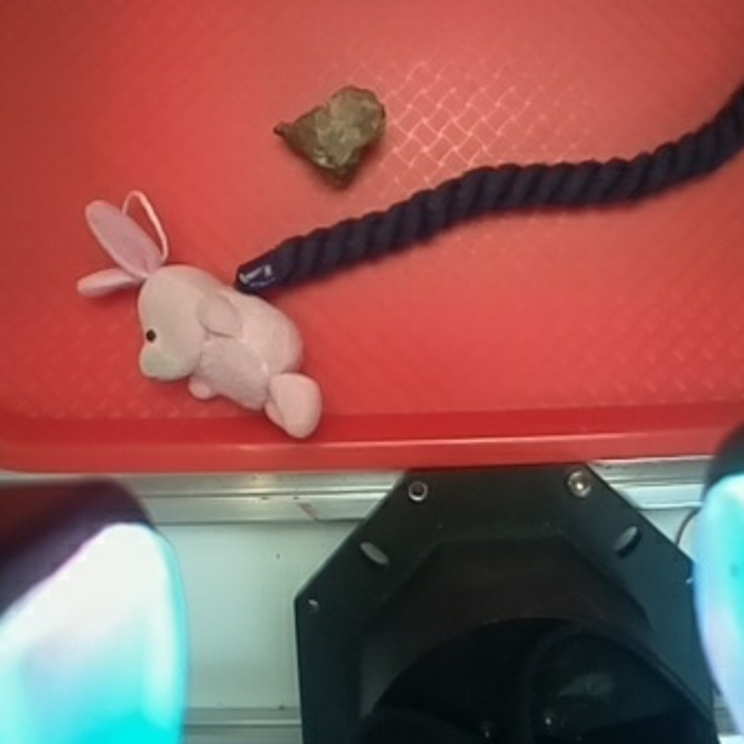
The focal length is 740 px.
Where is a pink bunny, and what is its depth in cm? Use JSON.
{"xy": [214, 336], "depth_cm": 27.7}
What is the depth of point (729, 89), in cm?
30.0
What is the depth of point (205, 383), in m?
0.282
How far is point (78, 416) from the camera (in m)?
0.290
